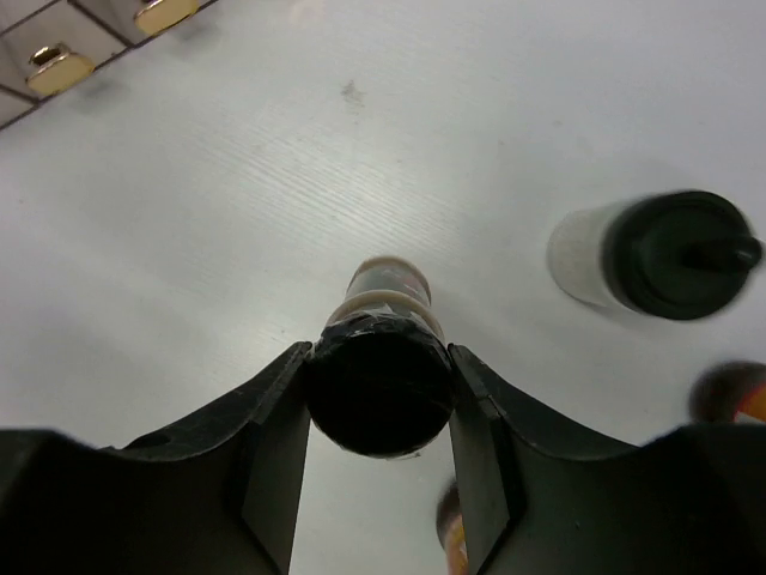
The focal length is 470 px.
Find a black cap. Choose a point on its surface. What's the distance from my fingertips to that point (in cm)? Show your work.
Where the fingertips would meet: pixel (379, 352), depth ~ 14.9 cm
Black cap: pixel (682, 250), depth ~ 20.8 cm
Ahead = object depth - fingertip depth = 20.8 - 14.9 = 5.9 cm
Right of the fingertips ~ 13.5 cm
Down from the fingertips ~ -3.6 cm
Total distance = sqrt(ahead**2 + right**2 + down**2) = sqrt(5.9**2 + 13.5**2 + (-3.6)**2) = 15.2 cm
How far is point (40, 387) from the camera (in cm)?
34.6
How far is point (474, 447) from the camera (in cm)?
9.6
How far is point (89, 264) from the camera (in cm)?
33.7
